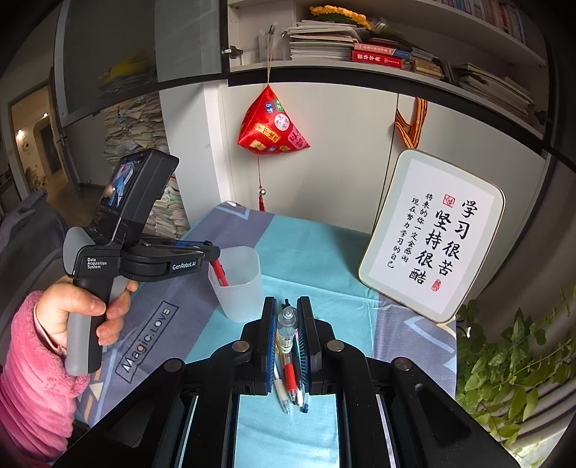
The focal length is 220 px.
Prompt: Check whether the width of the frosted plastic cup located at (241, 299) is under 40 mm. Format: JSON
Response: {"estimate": false}

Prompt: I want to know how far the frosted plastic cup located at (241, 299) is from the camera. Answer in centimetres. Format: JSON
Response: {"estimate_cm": 28.1}

